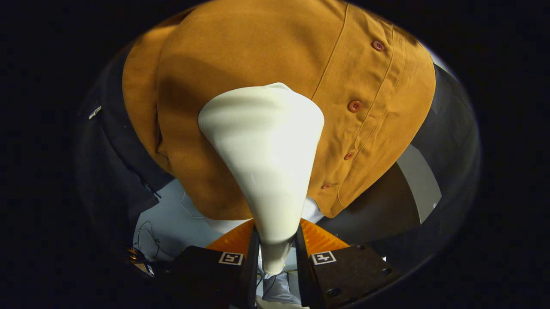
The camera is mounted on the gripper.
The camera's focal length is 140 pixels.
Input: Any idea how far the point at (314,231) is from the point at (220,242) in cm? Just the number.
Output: 7.8
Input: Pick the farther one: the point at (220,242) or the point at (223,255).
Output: point at (220,242)
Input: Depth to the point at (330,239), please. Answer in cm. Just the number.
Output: 8.8
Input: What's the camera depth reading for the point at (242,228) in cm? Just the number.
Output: 11.2
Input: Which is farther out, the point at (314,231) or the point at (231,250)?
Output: point at (314,231)
